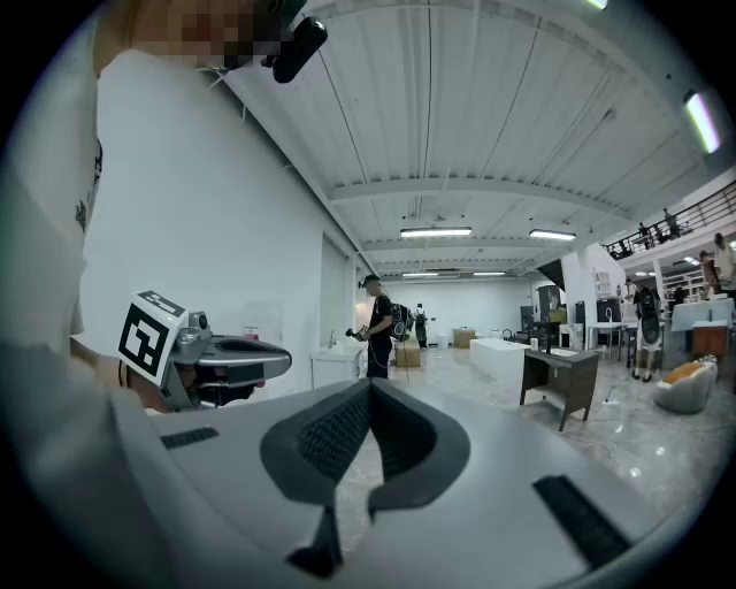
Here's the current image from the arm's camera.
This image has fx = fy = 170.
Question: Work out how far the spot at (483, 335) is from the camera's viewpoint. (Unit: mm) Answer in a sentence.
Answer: The spot at (483, 335) sits 5210 mm from the camera.

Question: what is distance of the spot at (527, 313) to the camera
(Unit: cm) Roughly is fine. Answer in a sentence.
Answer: From the viewpoint of this photo, the spot at (527, 313) is 494 cm away.

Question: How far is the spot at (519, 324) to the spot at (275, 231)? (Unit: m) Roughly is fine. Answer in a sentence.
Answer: A straight line from the spot at (519, 324) to the spot at (275, 231) would be 7.26 m long.

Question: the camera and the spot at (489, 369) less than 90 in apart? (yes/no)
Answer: No.

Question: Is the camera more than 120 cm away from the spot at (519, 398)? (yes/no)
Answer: Yes.

